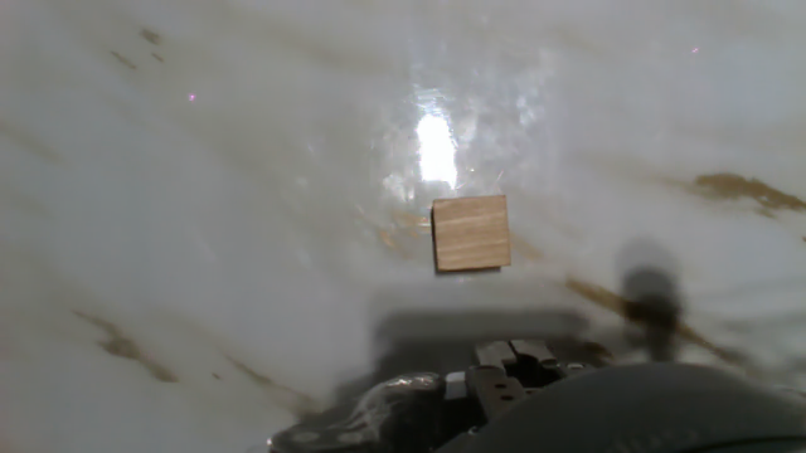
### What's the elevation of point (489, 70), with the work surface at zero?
It's 0 mm up.

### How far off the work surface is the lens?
It's 263 mm up.

